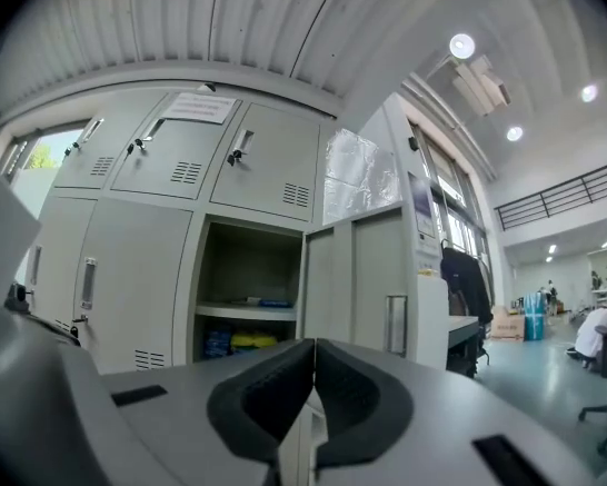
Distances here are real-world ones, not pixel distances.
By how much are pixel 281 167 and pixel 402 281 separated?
1.389 feet

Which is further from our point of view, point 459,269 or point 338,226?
point 459,269

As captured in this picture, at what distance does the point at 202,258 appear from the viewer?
361mm

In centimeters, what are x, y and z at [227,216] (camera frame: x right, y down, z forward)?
(-17.9, -6.4, 37.9)

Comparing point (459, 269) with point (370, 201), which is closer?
point (370, 201)

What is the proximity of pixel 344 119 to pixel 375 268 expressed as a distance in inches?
61.86

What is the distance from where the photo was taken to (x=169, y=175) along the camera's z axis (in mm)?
355

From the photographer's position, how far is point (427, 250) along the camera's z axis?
127.5 cm

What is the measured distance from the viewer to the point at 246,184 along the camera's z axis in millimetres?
417

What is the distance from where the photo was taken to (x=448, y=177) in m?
2.899

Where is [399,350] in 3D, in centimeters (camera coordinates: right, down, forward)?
(14.3, 16.0, 19.9)

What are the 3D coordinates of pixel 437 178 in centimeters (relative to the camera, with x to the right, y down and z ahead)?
(235.8, -120.1, 241.2)

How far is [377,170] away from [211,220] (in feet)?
2.277

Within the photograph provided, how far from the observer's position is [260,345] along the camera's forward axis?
1.852ft

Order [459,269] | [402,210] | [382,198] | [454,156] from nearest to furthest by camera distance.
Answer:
[402,210]
[382,198]
[459,269]
[454,156]

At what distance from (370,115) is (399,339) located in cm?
165.3

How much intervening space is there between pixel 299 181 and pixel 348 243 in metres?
0.253

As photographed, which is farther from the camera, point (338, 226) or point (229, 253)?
point (229, 253)

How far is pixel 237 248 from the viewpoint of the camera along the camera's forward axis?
743 millimetres

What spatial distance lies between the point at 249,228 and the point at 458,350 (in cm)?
135.1

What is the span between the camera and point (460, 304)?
1.053m

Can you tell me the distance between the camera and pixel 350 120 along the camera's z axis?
4.291ft

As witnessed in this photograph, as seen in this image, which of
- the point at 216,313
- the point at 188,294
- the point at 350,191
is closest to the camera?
the point at 188,294
